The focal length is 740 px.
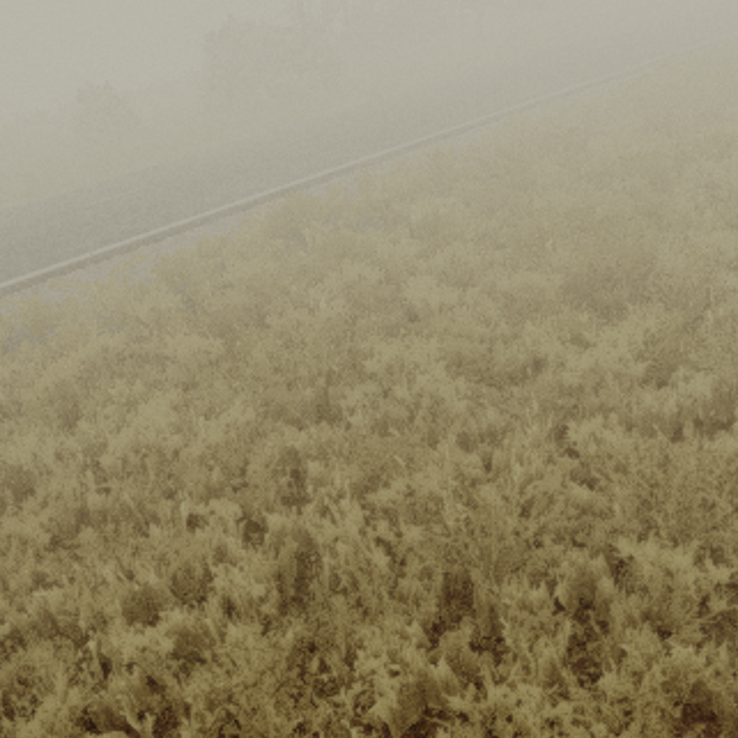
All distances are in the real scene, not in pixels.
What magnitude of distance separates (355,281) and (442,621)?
4767 mm

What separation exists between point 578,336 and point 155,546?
14.1 feet

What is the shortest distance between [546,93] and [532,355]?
1494cm

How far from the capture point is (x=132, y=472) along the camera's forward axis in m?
5.99

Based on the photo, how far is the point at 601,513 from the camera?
488 centimetres

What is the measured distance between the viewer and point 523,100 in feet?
62.4

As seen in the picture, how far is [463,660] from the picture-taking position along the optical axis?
13.1 ft

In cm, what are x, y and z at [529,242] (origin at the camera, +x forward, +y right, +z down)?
(896, 184, -152)

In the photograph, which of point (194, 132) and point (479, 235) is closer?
point (479, 235)

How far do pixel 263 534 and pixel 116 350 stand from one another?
3330 mm

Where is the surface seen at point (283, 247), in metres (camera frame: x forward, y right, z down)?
(10.60, -1.29, -1.80)

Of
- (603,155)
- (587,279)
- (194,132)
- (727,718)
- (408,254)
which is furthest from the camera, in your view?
(194,132)

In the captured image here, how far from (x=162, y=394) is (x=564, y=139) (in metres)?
9.38

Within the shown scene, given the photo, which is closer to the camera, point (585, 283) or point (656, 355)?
point (656, 355)

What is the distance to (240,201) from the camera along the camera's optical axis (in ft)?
45.1

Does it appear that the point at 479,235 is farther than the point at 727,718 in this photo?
Yes

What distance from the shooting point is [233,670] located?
3642mm

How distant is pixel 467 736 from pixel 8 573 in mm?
3392

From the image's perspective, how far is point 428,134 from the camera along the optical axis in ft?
55.3

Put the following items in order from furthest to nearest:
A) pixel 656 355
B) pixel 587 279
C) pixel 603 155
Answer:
pixel 603 155
pixel 587 279
pixel 656 355

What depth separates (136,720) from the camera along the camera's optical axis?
3.87 meters
